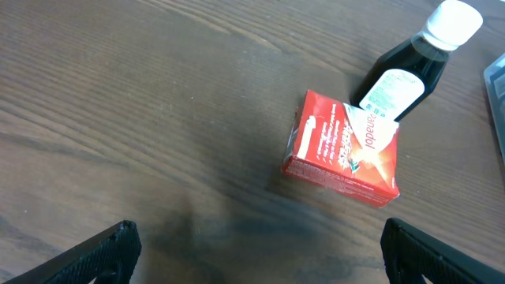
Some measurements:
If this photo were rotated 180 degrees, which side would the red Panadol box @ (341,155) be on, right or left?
left
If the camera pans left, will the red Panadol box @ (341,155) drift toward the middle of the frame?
no
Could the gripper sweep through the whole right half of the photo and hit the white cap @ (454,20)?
yes
